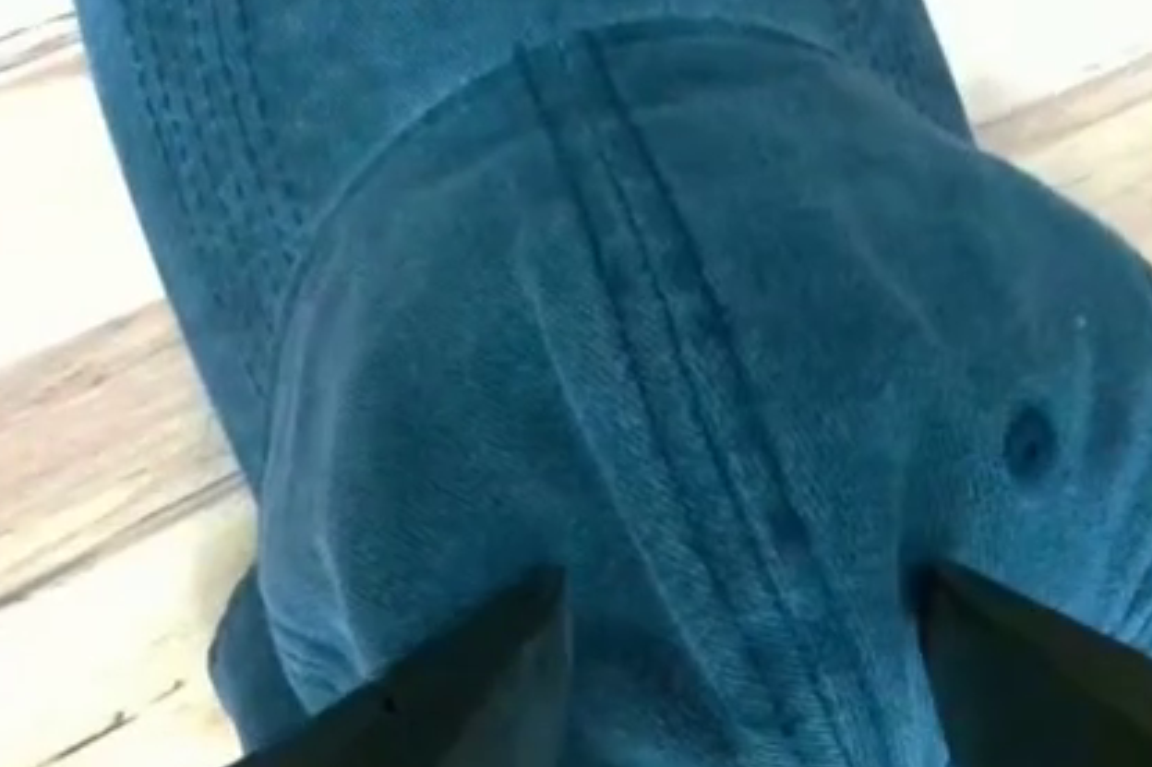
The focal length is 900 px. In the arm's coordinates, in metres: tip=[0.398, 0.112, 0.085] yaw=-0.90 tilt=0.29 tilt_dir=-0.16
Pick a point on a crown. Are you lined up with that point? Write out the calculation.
Crown: pixel (732, 605)
Spot straight below the gripper: (761, 600)
Gap right in the picture ≈ -0.006 m
Gap up in the picture ≈ 0.004 m
Picture right, in the arm's axes = (cos(yaw), sin(yaw)) = (cos(-0.90), sin(-0.90)) = (0.622, -0.783)
Picture up, in the arm's axes = (-sin(yaw), cos(yaw)) = (0.783, 0.622)
Move = gap right * picture right + gap up * picture up = -0.006 * (0.622, -0.783) + 0.004 * (0.783, 0.622) = (-0.001, 0.007) m
Target = tip + move = (0.398, 0.112) + (-0.001, 0.007) = (0.397, 0.119) m
Length of the move = sqrt((-0.001)^2 + 0.007^2) = 0.007 m
Lined up (within 0.02 m)? 0.007 < 0.02, so yes
